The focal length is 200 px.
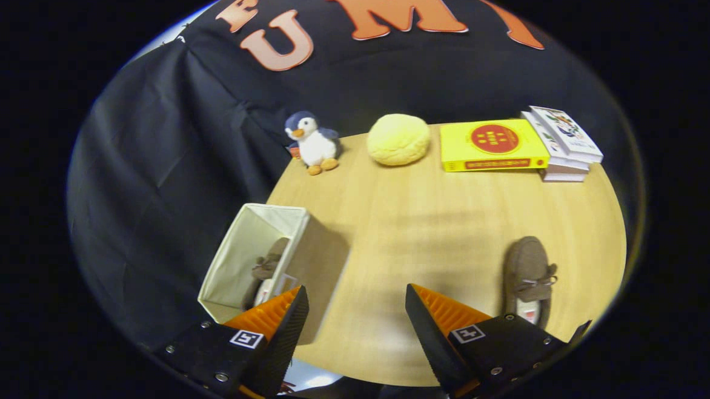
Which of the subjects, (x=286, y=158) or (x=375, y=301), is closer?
(x=375, y=301)

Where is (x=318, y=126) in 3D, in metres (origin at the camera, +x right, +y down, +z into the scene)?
(-0.111, -0.261, 0.571)

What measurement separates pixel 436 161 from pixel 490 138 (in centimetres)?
16.4

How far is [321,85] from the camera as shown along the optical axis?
0.633 meters

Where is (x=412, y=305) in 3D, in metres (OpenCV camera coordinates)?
(0.042, 0.088, 0.121)

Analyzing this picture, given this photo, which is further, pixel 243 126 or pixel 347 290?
pixel 243 126

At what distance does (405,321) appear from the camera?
26.8 centimetres

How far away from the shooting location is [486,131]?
404 mm

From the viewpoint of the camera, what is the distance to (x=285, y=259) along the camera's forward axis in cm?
23.8

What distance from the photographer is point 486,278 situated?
262mm

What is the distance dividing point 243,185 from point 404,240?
91.7 cm

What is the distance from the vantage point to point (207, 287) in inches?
10.81

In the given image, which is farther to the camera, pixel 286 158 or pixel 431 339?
pixel 286 158

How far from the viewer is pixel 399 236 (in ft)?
1.279

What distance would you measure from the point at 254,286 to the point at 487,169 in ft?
2.069

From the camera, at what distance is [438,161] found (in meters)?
0.469

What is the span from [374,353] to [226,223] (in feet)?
2.956
